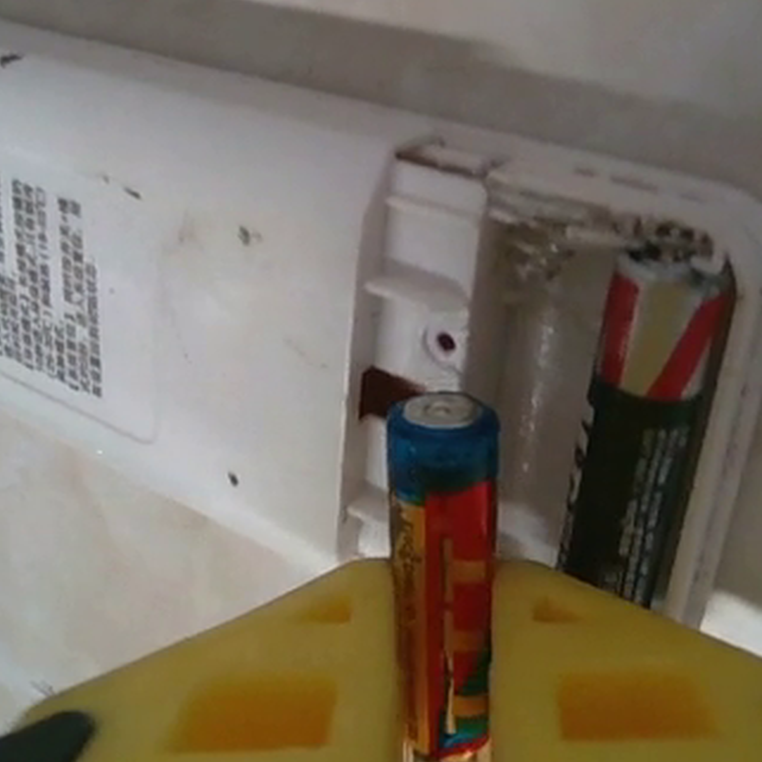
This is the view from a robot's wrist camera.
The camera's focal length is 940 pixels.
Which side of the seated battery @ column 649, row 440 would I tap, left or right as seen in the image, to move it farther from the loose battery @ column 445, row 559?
left
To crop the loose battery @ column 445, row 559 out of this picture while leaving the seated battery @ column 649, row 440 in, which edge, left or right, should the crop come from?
left
